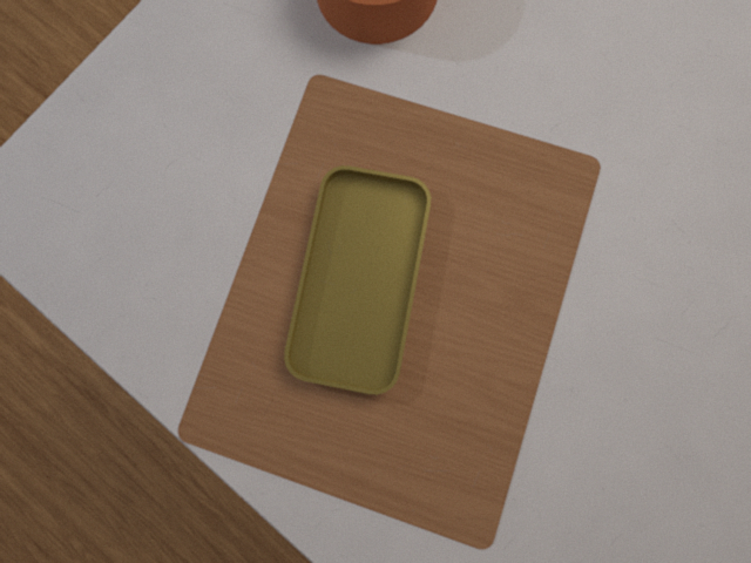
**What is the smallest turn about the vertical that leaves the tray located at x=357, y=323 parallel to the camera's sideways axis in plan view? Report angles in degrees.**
79 degrees

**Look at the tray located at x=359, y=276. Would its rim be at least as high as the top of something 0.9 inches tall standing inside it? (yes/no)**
No

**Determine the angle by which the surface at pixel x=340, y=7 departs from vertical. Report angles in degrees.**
0 degrees

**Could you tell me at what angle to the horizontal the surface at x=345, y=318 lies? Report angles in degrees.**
0 degrees

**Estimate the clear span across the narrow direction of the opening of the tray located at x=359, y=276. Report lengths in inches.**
3.4 inches

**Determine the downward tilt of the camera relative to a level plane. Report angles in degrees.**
82 degrees

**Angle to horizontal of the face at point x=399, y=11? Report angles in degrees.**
90 degrees

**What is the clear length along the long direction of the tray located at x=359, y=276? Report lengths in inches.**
6.7 inches

